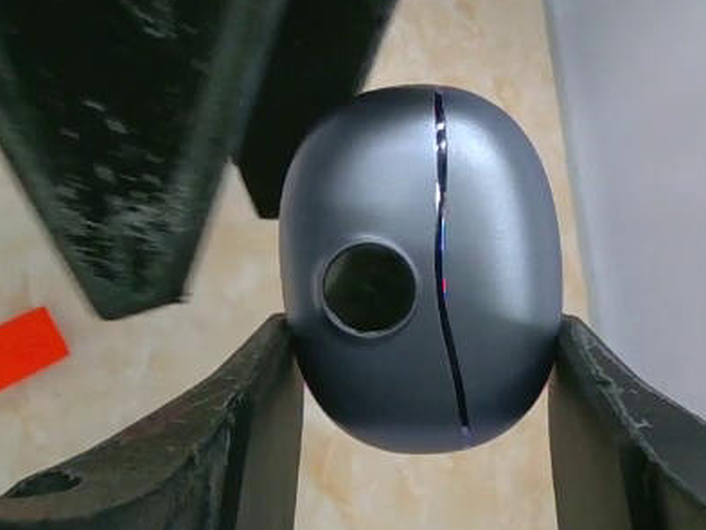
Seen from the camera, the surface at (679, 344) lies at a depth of 0.57 meters.
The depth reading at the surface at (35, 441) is 0.37 meters.
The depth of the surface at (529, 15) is 0.61 meters.
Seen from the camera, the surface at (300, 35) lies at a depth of 0.14 meters.
